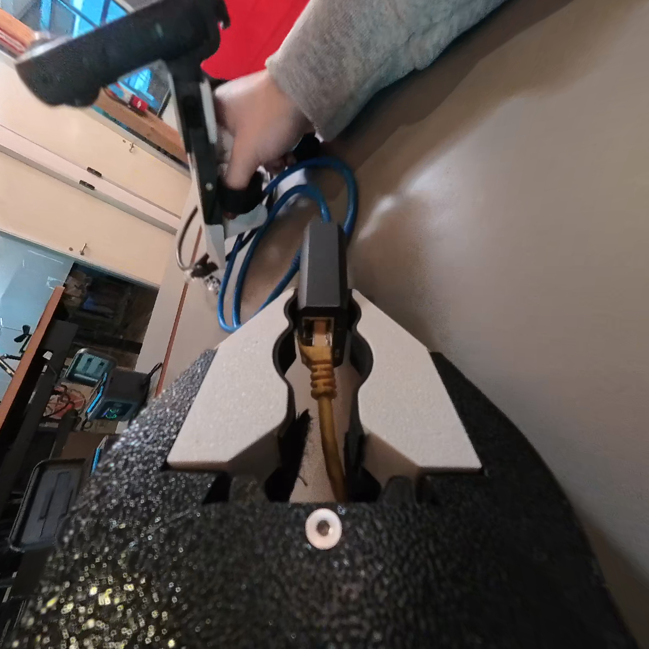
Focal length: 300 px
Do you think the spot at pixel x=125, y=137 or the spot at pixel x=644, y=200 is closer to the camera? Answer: the spot at pixel x=644, y=200
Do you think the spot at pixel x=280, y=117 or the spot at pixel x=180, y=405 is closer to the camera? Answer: the spot at pixel x=180, y=405
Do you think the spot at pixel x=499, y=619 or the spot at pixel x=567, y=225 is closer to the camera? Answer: the spot at pixel x=499, y=619
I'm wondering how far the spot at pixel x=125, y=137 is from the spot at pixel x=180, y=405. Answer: approx. 224.2 inches
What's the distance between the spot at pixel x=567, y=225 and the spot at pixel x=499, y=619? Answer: approx. 4.6 inches
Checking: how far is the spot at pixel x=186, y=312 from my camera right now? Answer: approx. 15.9 inches
